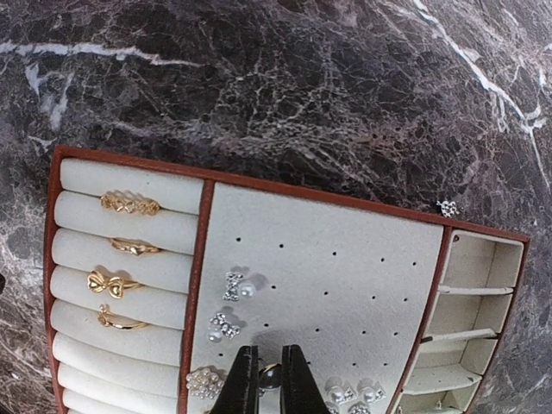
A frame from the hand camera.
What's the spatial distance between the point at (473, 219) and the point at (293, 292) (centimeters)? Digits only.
10

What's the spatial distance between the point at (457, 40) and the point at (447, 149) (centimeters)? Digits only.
7

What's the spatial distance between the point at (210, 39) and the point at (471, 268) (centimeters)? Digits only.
17

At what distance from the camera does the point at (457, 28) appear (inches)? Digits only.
5

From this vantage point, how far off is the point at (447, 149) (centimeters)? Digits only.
12

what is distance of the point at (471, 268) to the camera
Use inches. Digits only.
5

